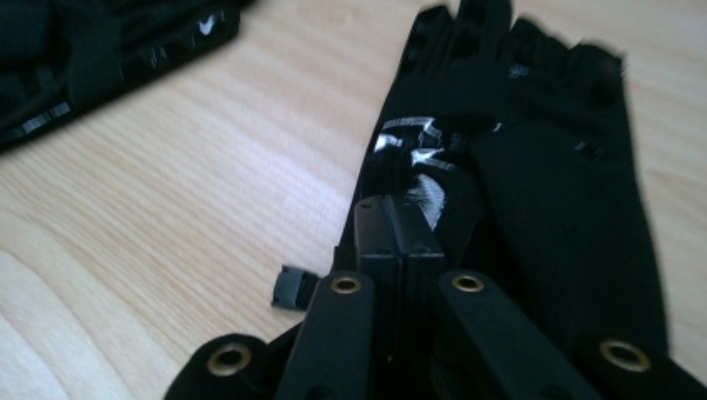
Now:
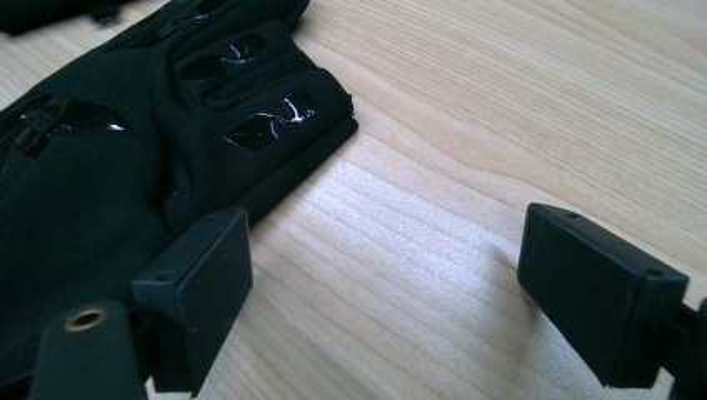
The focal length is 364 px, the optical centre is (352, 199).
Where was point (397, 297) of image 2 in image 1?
out of view
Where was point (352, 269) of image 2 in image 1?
out of view
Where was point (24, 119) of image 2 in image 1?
moved
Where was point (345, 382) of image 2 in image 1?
out of view
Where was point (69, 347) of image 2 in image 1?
on the gripper
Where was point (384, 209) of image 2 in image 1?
out of view
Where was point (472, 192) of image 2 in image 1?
out of view
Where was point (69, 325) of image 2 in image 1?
on the gripper
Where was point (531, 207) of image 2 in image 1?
on the gripper
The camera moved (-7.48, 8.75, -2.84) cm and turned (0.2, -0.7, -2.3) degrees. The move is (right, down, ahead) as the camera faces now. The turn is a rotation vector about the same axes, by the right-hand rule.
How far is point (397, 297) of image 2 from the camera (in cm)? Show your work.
In image 1: out of view, so can't triangulate
Estimated depth ~ 10.1 cm
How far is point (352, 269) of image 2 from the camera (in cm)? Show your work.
In image 1: out of view, so can't triangulate
Estimated depth ~ 10.5 cm
